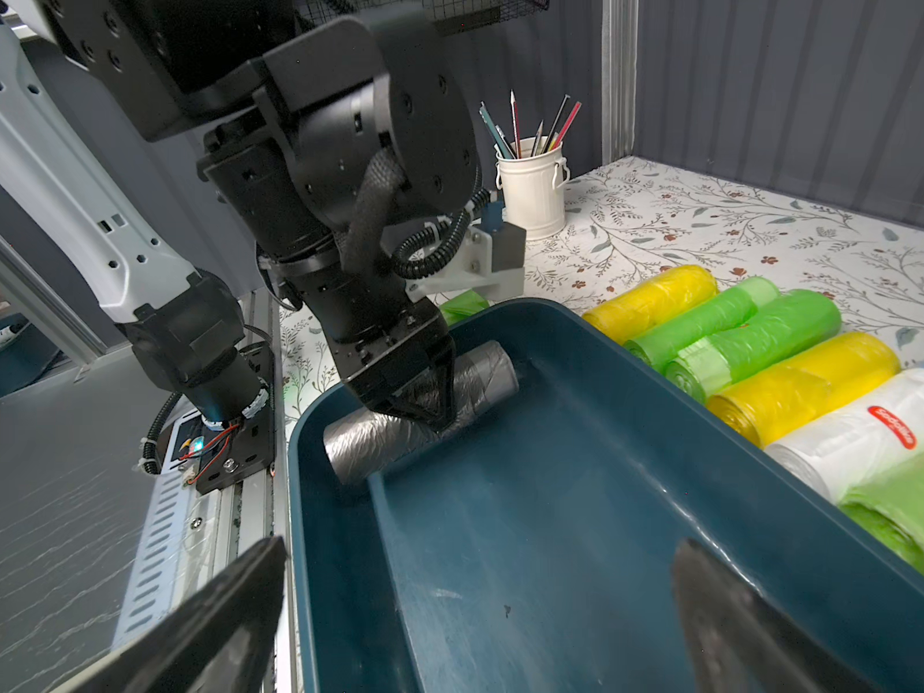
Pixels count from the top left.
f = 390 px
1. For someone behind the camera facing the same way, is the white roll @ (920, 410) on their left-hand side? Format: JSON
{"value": "no"}
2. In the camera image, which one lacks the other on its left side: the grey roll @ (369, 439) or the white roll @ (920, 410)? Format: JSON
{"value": "the grey roll"}
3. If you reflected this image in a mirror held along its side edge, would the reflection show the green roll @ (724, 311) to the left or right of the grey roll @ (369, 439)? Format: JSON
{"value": "left"}
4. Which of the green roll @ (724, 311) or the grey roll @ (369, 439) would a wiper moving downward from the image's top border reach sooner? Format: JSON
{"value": "the green roll"}
